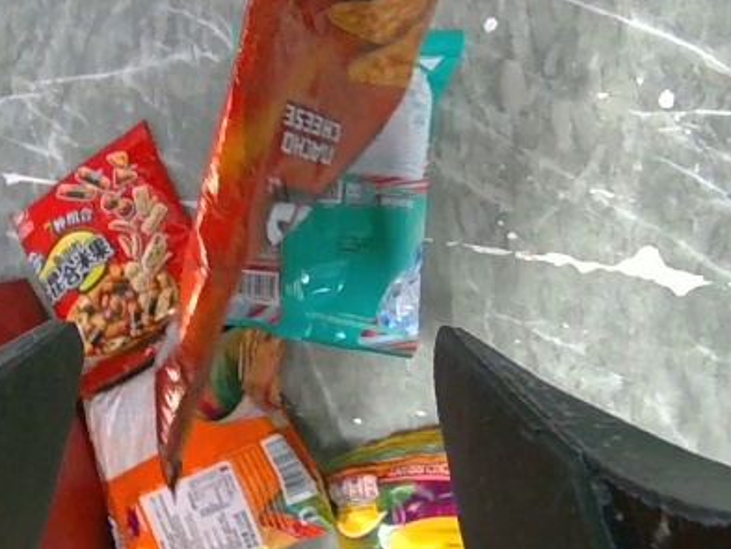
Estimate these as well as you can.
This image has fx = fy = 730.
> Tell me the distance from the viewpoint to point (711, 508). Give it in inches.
Roughly 2.8 in
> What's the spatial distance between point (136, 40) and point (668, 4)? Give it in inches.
Roughly 12.2 in
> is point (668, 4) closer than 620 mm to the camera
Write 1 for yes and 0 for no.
1
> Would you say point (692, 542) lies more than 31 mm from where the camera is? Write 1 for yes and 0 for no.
1
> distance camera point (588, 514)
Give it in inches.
Roughly 3.6 in
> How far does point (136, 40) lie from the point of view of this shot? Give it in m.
Roughly 0.459 m
